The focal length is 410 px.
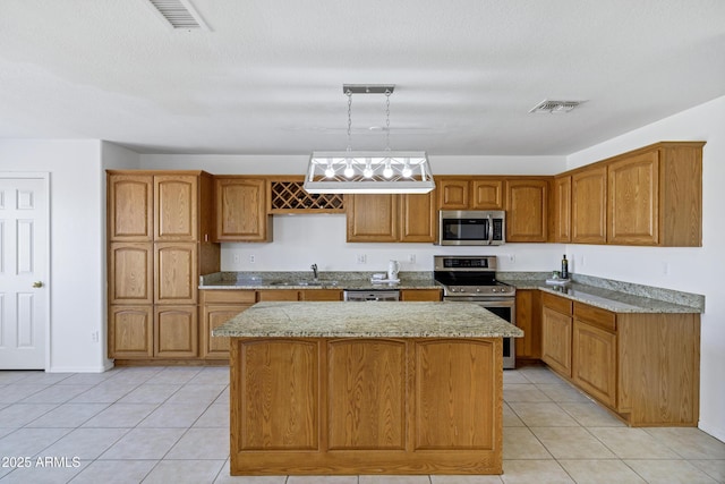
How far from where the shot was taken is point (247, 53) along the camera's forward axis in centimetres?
231

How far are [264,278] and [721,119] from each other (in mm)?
4623

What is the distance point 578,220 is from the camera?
4.32 metres

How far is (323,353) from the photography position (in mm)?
2533

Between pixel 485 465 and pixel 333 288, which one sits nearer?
pixel 485 465

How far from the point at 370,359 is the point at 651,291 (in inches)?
108

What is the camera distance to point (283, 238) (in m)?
5.26

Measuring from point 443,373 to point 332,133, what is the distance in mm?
2502

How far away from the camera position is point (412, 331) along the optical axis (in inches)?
94.7

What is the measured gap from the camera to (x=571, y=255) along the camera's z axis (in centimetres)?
514

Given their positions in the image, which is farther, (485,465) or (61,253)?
(61,253)

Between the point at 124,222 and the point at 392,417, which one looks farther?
the point at 124,222

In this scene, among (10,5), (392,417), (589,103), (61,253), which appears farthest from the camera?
(61,253)

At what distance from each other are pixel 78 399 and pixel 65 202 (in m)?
2.08

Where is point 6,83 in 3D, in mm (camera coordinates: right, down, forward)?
(-2402, -1069, 2797)

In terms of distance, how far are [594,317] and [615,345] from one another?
36 centimetres

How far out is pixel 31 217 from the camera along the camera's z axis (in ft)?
14.6

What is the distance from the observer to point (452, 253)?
17.3 ft

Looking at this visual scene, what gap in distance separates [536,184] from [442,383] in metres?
3.30

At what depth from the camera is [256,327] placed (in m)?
2.47

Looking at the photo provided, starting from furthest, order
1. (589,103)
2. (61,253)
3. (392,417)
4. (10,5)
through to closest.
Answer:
(61,253), (589,103), (392,417), (10,5)

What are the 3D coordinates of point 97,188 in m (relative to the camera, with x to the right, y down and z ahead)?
(-2.84, -0.57, 4.45)

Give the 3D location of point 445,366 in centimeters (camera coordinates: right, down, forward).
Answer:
(51, 76, 253)
